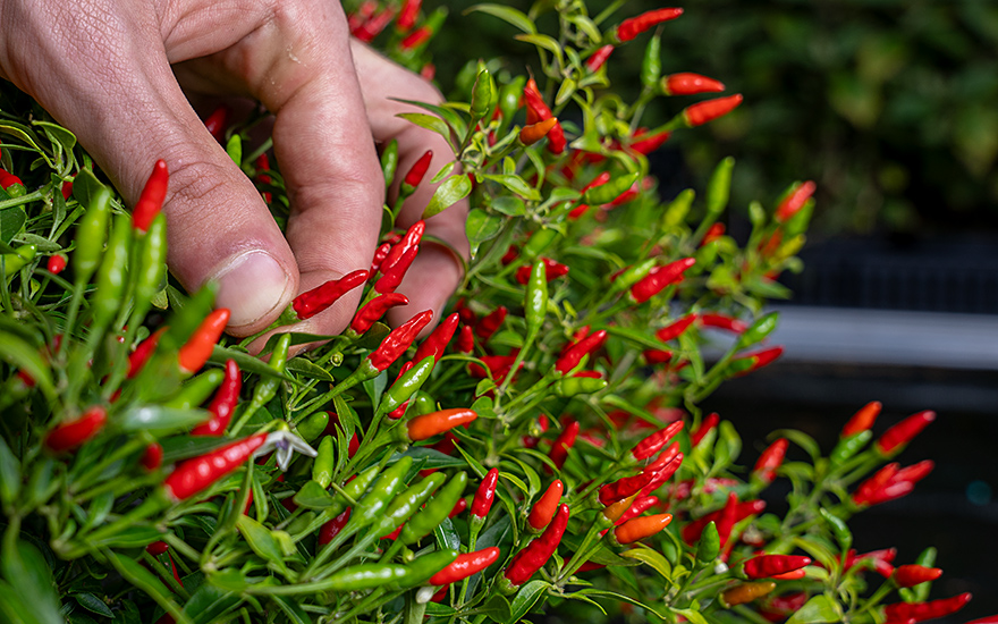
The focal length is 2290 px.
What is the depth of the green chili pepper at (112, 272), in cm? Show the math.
Endpoints: (124, 215), (101, 327)
Physical span ≈ 2.0 cm
Apparent span = √((124 - 101)² + (327 - 215)²) = 114 px
Depth = focal length · physical span / apparent span = 2290 · 2.0 / 114 = 40.2 cm
